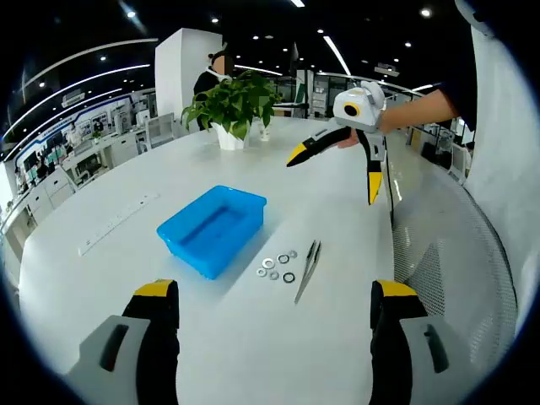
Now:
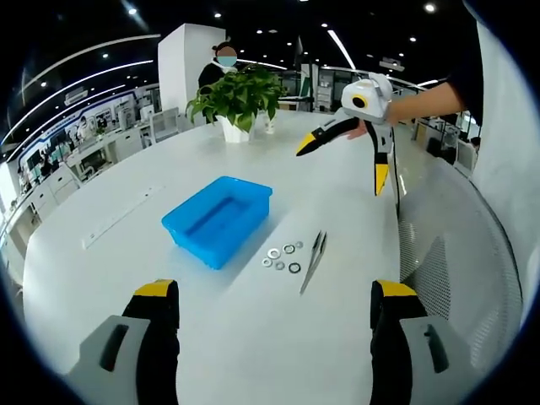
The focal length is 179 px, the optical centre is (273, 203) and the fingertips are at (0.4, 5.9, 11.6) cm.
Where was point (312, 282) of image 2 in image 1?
[306, 292]
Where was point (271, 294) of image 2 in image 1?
[266, 303]
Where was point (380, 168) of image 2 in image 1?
[374, 176]
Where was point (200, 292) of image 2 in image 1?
[195, 301]
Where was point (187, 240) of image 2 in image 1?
[182, 250]
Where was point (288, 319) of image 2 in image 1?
[283, 326]
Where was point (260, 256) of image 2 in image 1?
[254, 265]
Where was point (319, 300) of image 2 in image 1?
[314, 308]
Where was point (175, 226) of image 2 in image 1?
[170, 236]
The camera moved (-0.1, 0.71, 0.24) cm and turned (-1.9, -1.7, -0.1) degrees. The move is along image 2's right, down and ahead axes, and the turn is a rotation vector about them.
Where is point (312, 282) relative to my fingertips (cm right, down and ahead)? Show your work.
Match in image 1: (306, 292)
Lens distortion: small
Without the rotation = (306, 292) rotated by (1.9, 1.7, 0.1) degrees = (311, 285)
Shift in y = 285 − 282 = 3 px, too small to triangulate
Estimated depth ≈ 22.1 cm
Right of the camera ≈ 5.3 cm
Down from the camera ≈ 10.8 cm
Offset = (right, down, depth) − fingertips = (5.3, 10.8, 22.1) − (0.4, 5.9, 11.6) = (4.9, 4.9, 10.5) cm
Would the fingertips close on that exact spot? no
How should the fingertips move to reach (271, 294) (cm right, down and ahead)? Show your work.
Match in image 1: (266, 303)
Lens distortion: too large to triangulate
Estimated depth ≈ 20.7 cm
Right of the camera ≈ -0.3 cm
Down from the camera ≈ 11.7 cm
Offset = (right, down, depth) − fingertips = (-0.3, 11.7, 20.7) − (0.4, 5.9, 11.6) = (-0.7, 5.8, 9.1) cm
Would the fingertips close on that exact spot? no
